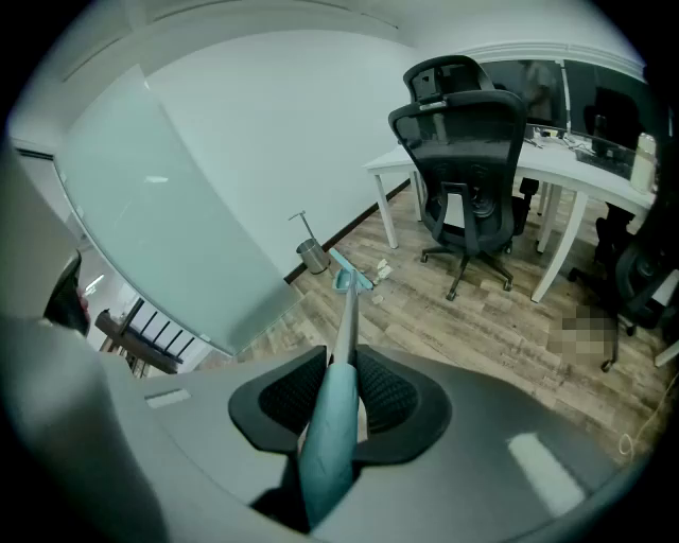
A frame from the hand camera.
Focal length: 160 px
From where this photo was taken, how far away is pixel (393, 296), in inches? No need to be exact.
Roughly 41in.
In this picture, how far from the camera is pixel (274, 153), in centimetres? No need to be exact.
The depth is 118cm.
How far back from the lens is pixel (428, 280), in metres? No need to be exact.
Estimated at 1.02m.
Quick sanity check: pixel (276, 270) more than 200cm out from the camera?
No
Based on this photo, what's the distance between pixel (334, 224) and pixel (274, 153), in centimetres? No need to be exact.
Around 95cm.
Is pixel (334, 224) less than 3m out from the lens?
Yes
